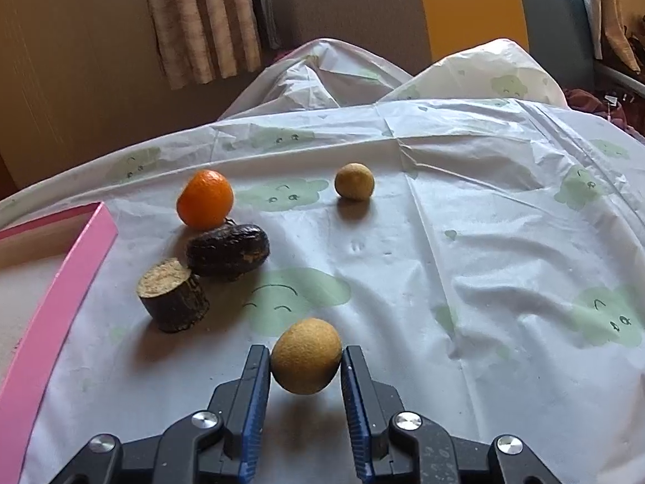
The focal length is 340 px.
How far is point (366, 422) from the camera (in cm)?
7.8
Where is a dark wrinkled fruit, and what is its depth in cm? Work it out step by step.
Location: (230, 250)
Opposite edges: (189, 267), (267, 236)
Size in the image = √((267 − 189)² + (267 − 236)²) = 84 px
Actual size ≈ 4.2 cm
Distance from the camera = focal length × actual size ÷ size in the image = 340 × 4.2 ÷ 84 = 17.0 cm
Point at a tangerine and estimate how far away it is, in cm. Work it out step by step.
Location: (206, 200)
Opposite edges: (190, 226), (222, 175)
Size in the image = √((222 − 190)² + (226 − 175)²) = 60 px
Actual size ≈ 4.0 cm
Distance from the camera = focal length × actual size ÷ size in the image = 340 × 4.0 ÷ 60 = 22.7 cm
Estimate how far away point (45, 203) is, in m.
0.318
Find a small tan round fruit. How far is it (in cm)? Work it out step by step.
Location: (305, 360)
Opposite edges: (288, 390), (325, 322)
Size in the image = √((325 − 288)² + (390 − 322)²) = 77 px
Actual size ≈ 2.7 cm
Distance from the camera = focal length × actual size ÷ size in the image = 340 × 2.7 ÷ 77 = 11.9 cm
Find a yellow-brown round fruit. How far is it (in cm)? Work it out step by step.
Location: (354, 182)
Opposite edges: (334, 182), (374, 182)
Size in the image = 374 − 334 = 40 px
Actual size ≈ 2.6 cm
Distance from the camera = focal length × actual size ÷ size in the image = 340 × 2.6 ÷ 40 = 22.1 cm
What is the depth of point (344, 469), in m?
0.104
